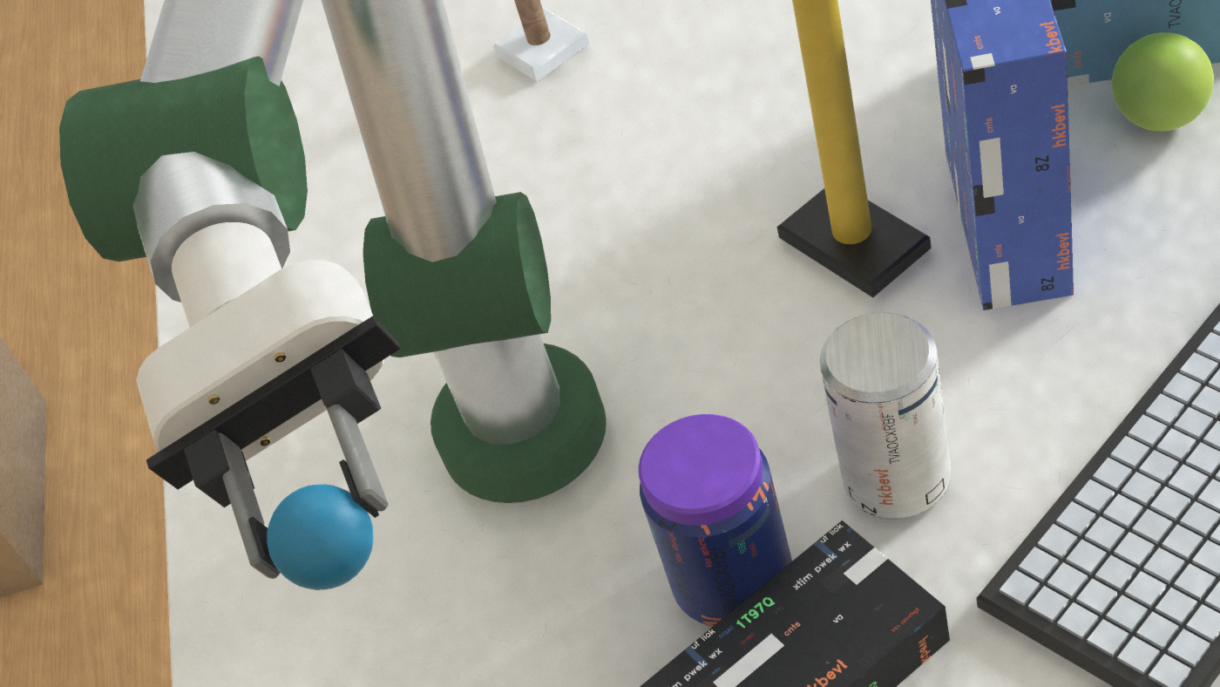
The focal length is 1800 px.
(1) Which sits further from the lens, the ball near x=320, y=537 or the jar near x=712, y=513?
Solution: The jar is deeper.
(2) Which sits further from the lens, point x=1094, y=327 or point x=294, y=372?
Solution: Point x=1094, y=327 is deeper.
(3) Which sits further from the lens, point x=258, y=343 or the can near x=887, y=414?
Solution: The can near x=887, y=414 is deeper.
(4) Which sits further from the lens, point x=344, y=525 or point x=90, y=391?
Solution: Point x=90, y=391 is deeper.
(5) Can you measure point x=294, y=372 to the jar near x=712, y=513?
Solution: My estimate is 292 millimeters.
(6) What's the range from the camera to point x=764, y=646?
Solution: It's roughly 1004 millimeters from the lens.
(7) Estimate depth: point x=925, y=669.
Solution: 1016 millimeters.
